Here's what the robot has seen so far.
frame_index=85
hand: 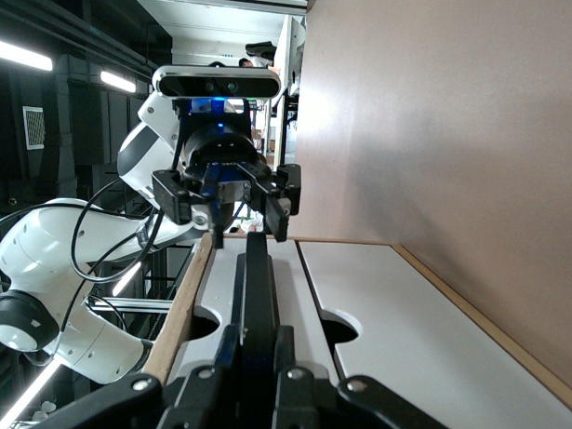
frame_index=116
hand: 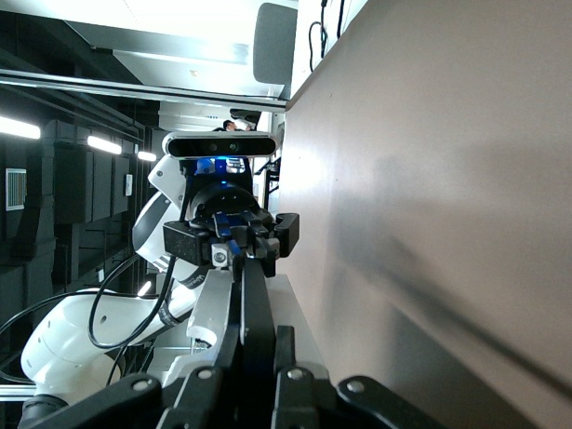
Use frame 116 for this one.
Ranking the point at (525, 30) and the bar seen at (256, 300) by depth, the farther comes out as the point at (525, 30).
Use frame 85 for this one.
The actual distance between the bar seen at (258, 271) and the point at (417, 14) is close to 33 centimeters.
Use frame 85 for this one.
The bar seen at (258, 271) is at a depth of 19 centimeters.
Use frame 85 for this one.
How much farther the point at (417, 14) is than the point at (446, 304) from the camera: 13 centimeters.
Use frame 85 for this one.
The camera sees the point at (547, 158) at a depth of 19 centimeters.
